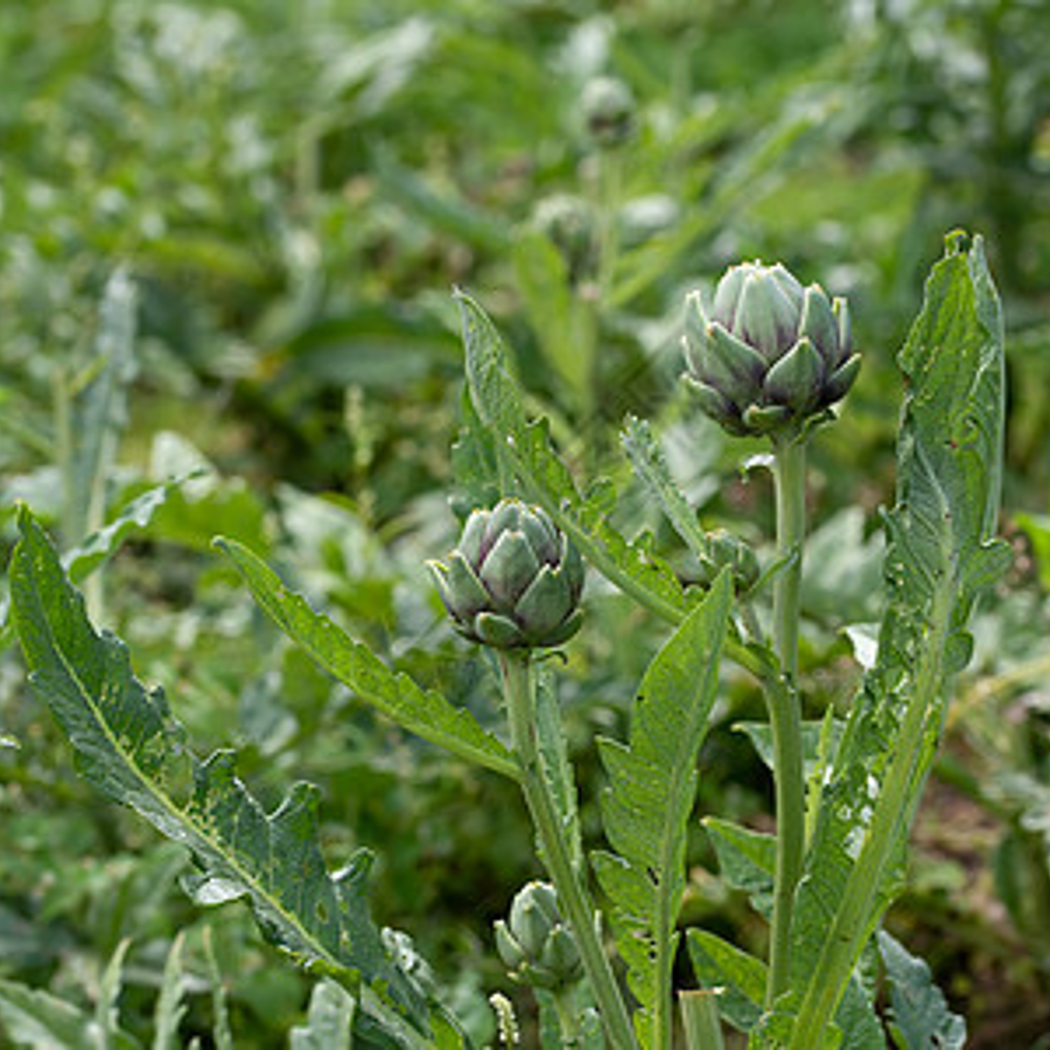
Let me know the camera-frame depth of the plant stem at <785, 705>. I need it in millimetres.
1307mm.
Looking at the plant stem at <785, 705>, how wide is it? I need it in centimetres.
1.3cm.
